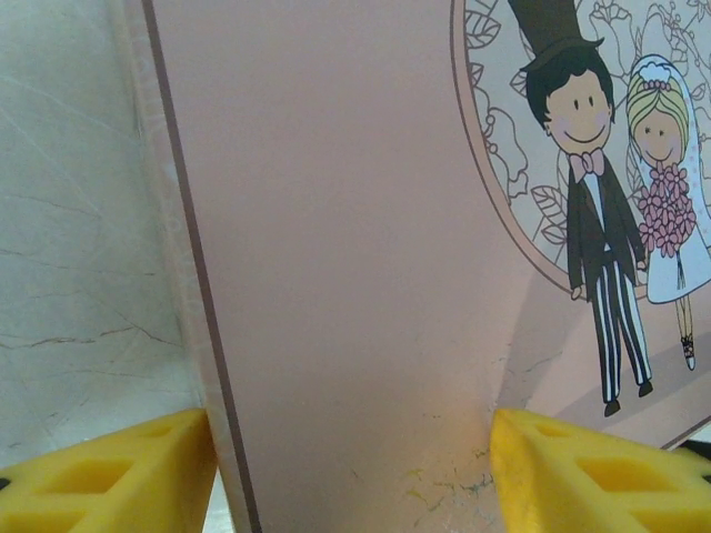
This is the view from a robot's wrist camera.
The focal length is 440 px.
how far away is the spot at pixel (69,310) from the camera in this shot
0.132 m
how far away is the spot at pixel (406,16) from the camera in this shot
0.095 m
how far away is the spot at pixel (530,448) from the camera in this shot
0.074 m
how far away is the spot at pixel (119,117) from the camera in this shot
0.139 m
